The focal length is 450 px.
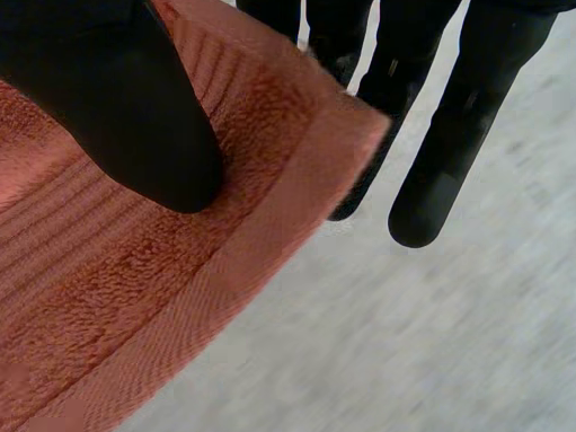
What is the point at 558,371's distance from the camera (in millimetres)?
569

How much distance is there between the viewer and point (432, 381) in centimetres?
53.4

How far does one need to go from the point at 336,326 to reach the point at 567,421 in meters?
0.323

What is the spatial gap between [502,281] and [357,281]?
0.654 feet

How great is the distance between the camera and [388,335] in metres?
0.538

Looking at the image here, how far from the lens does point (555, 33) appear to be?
709 millimetres

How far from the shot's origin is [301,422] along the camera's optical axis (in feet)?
1.621

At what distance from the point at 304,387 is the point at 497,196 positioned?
36.7 centimetres

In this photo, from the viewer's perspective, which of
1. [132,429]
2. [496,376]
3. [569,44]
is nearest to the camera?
[132,429]

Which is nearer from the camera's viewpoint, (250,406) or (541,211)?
(250,406)

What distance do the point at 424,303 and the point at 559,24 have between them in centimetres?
51.1

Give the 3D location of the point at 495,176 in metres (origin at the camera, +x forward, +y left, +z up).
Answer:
(0.625, -0.288, 0.054)

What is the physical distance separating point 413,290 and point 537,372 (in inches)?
7.62

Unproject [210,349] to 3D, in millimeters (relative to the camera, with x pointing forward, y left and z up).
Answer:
(497, 88, -151)

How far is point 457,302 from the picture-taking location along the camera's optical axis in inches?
22.27

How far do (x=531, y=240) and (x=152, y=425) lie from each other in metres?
0.535

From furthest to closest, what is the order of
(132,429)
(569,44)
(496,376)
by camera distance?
(569,44) → (496,376) → (132,429)

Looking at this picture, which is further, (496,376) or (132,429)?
(496,376)

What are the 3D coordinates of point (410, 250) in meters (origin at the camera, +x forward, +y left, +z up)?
(0.572, -0.157, -0.045)

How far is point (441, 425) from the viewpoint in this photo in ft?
1.716

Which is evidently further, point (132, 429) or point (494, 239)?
point (494, 239)

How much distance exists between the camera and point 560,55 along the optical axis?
70.0cm

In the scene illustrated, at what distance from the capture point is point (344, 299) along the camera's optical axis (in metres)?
0.539
